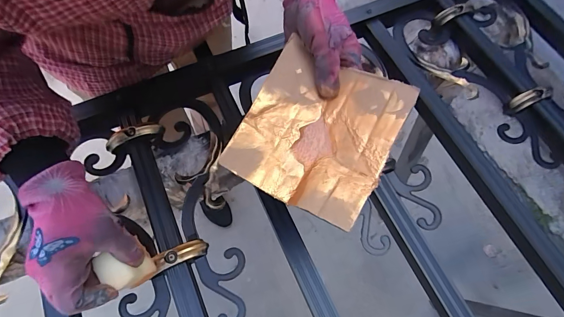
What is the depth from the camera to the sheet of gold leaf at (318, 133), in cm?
29.5
